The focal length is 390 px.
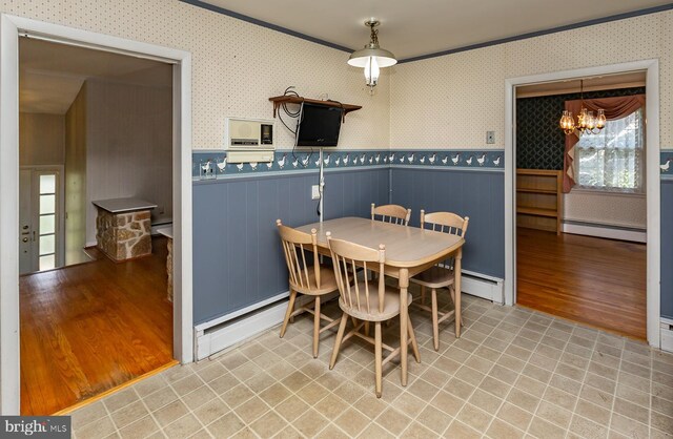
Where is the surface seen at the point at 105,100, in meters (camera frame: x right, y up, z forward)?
(-3.24, 1.67, 5.41)

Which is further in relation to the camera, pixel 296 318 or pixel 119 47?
pixel 296 318

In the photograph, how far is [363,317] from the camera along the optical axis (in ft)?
7.43

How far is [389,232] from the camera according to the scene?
3.00 m

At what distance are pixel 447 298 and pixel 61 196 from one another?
631cm

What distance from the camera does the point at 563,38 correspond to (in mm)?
3062

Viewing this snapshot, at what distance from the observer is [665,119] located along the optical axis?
2672 mm

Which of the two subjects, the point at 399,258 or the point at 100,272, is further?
the point at 100,272

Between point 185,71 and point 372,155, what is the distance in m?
2.14

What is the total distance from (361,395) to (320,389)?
25 cm

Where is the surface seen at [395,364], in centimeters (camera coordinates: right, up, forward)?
(39, -95, 253)

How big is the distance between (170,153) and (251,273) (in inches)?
151

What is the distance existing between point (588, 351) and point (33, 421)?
3.39 meters

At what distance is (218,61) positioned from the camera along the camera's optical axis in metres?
2.63

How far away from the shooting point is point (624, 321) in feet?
10.4

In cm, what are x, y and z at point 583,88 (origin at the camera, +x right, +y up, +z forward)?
(385, 204, 602)

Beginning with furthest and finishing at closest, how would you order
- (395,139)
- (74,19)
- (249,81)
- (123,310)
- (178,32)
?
1. (395,139)
2. (123,310)
3. (249,81)
4. (178,32)
5. (74,19)

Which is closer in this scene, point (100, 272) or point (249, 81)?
point (249, 81)

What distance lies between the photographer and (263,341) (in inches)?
113

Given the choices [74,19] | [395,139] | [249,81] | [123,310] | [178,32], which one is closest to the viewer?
[74,19]

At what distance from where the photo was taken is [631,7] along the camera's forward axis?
2674 millimetres

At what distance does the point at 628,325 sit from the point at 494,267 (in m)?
1.08

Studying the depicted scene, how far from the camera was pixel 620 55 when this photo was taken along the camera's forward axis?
2814 millimetres
